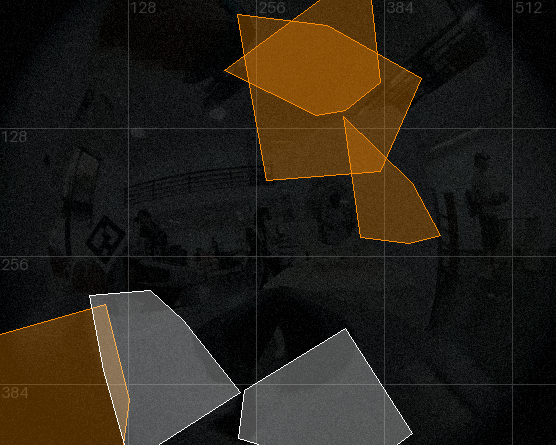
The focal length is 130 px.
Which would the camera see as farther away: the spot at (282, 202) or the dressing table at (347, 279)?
spot at (282, 202)
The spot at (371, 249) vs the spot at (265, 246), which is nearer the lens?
spot at (371, 249)
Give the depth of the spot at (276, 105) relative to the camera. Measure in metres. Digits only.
4.13
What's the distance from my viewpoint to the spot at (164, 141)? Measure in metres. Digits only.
3.57
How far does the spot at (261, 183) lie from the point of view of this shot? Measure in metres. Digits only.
4.70
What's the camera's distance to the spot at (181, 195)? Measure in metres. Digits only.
4.00
